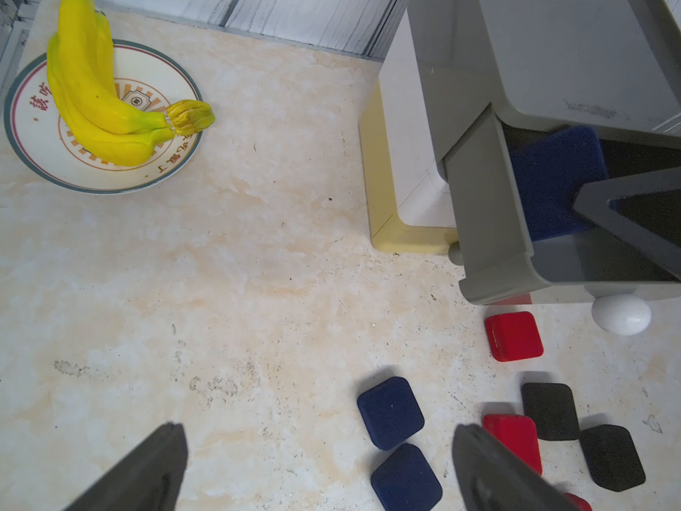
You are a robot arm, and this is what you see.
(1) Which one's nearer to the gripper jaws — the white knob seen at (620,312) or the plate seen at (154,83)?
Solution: the white knob
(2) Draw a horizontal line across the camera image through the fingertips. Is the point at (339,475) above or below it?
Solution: below
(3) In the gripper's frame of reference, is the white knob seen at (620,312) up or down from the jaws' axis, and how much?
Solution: down by 0.022 m
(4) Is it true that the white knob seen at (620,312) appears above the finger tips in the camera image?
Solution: yes
